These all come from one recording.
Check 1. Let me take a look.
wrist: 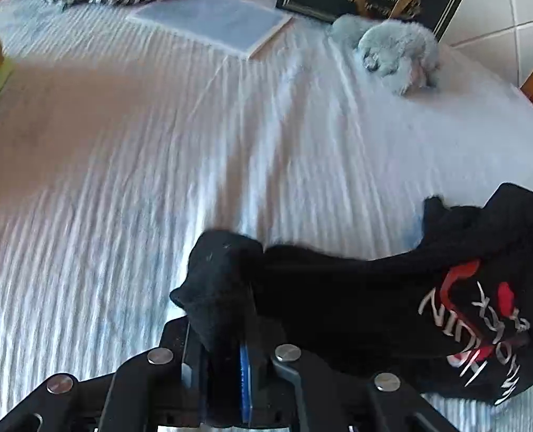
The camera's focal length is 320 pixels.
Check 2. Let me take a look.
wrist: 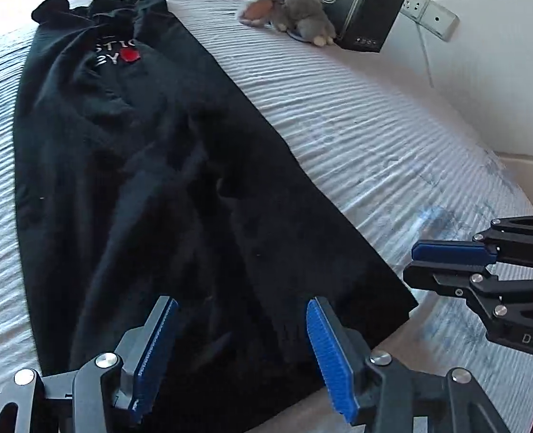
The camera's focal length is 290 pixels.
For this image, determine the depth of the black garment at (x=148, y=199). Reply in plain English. The camera sees the black garment at (x=148, y=199) at a depth of 18.3 centimeters.
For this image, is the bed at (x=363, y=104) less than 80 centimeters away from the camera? Yep
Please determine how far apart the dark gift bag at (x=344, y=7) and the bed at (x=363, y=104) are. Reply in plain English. The Euclidean distance from the dark gift bag at (x=344, y=7) to the bed at (x=363, y=104) measures 23.4 centimeters.
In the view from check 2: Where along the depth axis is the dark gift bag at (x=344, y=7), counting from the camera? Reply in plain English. Seen from the camera, the dark gift bag at (x=344, y=7) lies at a depth of 41.2 centimeters.
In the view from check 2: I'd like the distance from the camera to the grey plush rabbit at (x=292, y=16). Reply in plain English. The estimated depth of the grey plush rabbit at (x=292, y=16) from the camera is 40.5 centimeters.
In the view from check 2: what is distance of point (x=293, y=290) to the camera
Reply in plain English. In camera coordinates, point (x=293, y=290) has a depth of 17.4 centimeters.
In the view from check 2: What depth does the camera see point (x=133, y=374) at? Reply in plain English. Point (x=133, y=374) has a depth from the camera of 6.4 centimeters.
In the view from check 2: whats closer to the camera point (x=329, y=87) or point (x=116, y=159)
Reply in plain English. Comparing point (x=329, y=87) and point (x=116, y=159), the smaller distance from the camera belongs to point (x=116, y=159).
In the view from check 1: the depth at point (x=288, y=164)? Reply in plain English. Point (x=288, y=164) sits 27.2 centimeters from the camera.
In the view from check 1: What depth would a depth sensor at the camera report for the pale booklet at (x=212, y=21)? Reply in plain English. The z-distance from the camera to the pale booklet at (x=212, y=21) is 36.4 centimeters.
